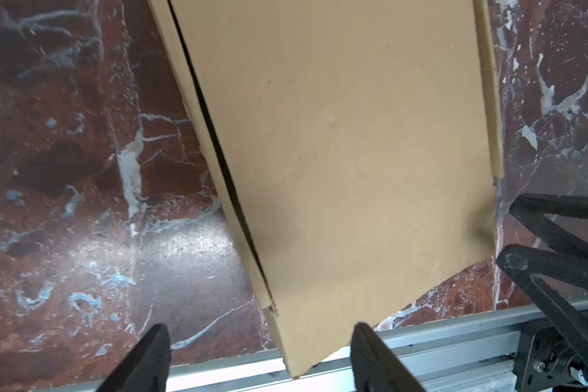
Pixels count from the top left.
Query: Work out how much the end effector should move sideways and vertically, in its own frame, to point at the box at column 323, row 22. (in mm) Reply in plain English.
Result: Go 28 millimeters right and 87 millimeters up.
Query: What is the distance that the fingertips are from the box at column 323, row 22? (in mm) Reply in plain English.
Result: Approximately 118 millimeters.
